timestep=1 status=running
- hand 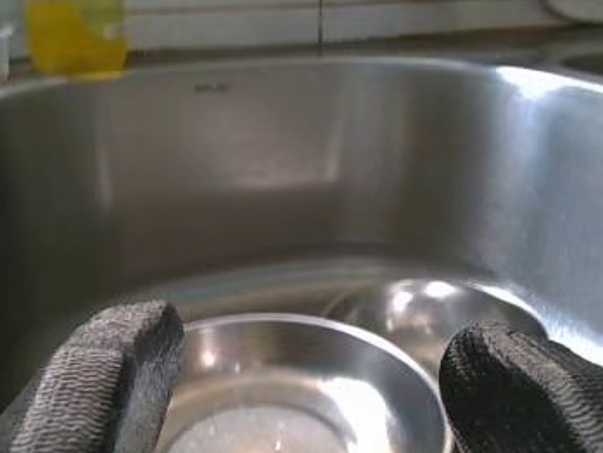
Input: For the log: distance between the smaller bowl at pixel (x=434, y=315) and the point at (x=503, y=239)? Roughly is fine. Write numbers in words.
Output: eleven centimetres
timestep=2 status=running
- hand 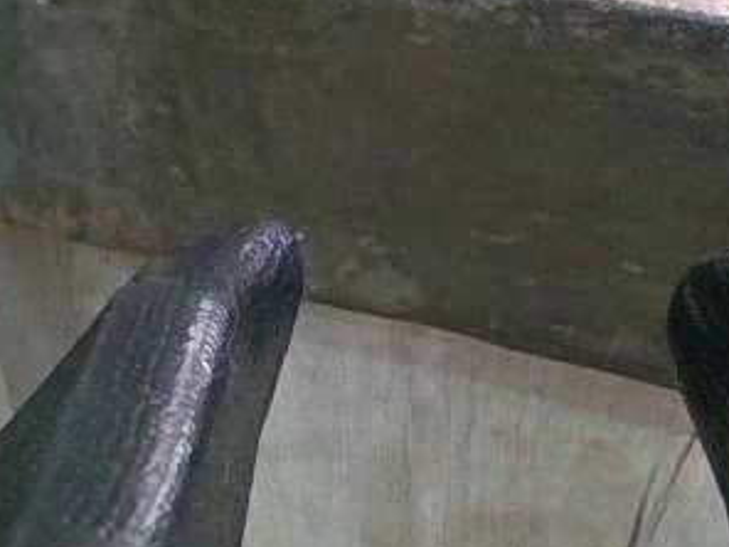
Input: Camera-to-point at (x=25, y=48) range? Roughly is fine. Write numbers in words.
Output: twenty centimetres
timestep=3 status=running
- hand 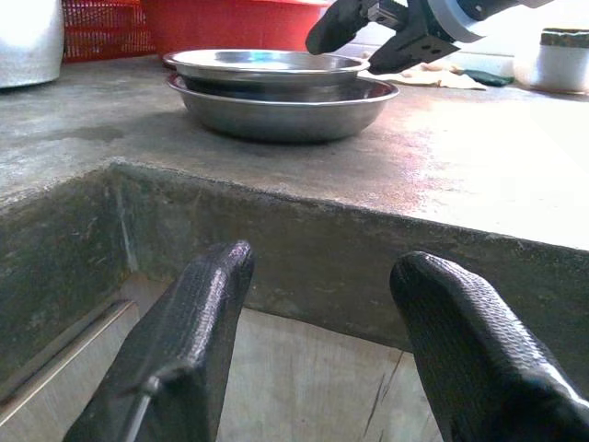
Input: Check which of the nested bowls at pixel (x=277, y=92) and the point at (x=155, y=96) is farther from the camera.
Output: the point at (x=155, y=96)
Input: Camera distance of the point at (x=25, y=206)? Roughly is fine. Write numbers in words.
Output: sixteen centimetres
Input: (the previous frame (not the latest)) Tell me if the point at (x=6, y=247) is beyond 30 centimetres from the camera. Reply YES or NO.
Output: NO
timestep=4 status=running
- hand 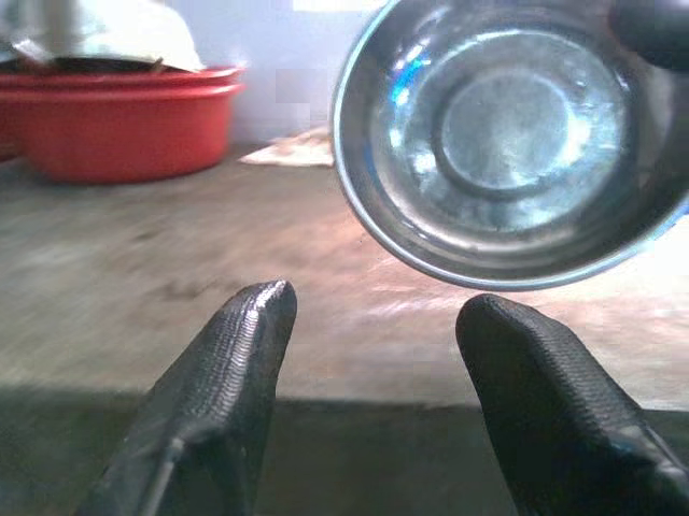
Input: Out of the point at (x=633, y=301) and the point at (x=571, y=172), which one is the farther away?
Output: the point at (x=633, y=301)
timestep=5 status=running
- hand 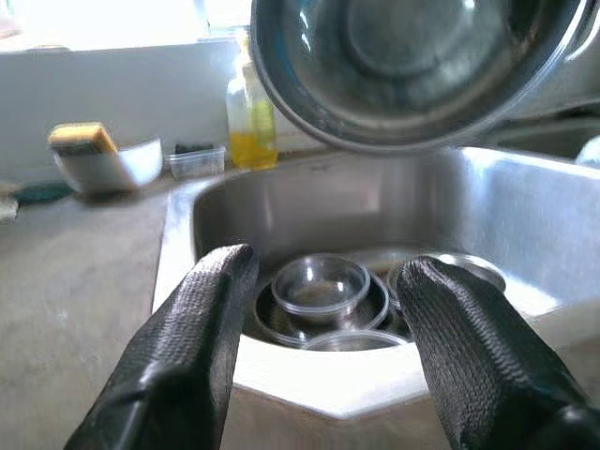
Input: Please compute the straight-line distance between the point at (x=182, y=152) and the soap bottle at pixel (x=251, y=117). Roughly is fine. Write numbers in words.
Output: thirteen centimetres
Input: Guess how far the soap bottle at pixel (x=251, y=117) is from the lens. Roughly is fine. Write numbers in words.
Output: fifty-seven centimetres
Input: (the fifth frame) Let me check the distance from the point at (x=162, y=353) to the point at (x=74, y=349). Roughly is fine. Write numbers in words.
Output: eighteen centimetres
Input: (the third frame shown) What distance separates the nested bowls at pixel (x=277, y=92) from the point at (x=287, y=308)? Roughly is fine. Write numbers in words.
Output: thirteen centimetres
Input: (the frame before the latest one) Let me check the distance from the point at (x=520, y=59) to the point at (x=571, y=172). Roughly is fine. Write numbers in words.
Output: five centimetres
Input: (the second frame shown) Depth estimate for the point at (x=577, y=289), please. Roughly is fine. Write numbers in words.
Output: nineteen centimetres
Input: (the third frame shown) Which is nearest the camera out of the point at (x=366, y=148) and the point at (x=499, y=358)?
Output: the point at (x=499, y=358)
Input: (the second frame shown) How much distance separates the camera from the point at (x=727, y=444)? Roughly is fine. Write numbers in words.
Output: nine centimetres
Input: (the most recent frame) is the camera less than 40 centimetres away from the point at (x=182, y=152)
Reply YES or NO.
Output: NO
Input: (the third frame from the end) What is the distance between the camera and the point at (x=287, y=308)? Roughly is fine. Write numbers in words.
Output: twenty-one centimetres
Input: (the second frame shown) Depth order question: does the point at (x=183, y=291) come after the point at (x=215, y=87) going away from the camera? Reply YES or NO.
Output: NO
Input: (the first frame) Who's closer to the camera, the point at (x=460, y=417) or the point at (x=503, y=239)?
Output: the point at (x=460, y=417)
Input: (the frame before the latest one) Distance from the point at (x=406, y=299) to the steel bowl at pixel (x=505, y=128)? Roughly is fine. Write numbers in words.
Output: nine centimetres
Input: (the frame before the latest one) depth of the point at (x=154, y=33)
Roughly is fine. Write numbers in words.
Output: forty-four centimetres
